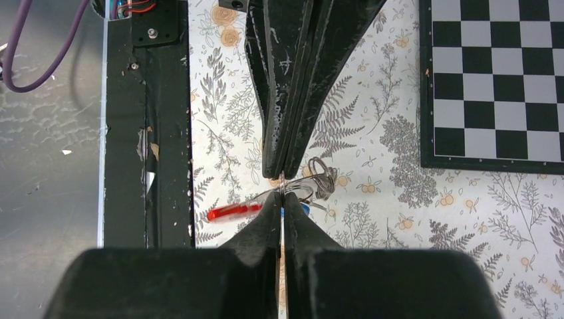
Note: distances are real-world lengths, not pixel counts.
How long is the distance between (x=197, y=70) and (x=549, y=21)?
18.12 inches

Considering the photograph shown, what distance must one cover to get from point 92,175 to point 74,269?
1.425ft

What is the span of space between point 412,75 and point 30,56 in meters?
0.562

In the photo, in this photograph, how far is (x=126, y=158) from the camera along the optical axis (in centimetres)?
39.2

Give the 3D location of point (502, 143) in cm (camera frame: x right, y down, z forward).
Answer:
(26.0, -2.3, 34.0)

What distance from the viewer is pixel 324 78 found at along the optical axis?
110 millimetres

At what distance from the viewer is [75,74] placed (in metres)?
0.422

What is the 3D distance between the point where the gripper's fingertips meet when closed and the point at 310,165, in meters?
0.227

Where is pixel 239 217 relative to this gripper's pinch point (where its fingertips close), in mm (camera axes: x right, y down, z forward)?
(-58, 52, 222)

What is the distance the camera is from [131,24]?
0.421 m

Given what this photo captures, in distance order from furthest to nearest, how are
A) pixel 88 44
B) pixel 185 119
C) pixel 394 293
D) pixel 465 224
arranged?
pixel 88 44
pixel 185 119
pixel 465 224
pixel 394 293

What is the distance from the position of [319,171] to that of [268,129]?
25.6cm

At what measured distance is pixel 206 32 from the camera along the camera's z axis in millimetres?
418

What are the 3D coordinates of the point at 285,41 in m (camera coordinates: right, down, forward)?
(0.000, -0.044, 0.103)

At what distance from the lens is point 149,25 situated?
418 millimetres

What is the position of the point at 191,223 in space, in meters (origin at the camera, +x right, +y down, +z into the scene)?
(-0.122, 0.079, 0.374)

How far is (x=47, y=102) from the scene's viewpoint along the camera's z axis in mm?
418

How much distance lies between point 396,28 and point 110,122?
0.420m

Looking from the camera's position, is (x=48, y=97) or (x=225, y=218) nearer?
(x=225, y=218)

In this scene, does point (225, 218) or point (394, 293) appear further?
point (225, 218)

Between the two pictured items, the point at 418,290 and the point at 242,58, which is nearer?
the point at 418,290

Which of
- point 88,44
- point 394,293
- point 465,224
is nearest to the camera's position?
point 394,293

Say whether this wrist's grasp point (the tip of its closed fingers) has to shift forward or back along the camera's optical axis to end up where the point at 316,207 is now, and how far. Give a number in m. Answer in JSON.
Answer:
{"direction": "forward", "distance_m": 0.216}

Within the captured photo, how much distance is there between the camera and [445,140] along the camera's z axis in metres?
0.346

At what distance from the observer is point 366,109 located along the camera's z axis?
1.248ft

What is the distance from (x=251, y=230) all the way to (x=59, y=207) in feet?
1.387

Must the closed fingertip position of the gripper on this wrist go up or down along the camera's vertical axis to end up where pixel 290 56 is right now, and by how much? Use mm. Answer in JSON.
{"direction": "up", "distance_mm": 57}
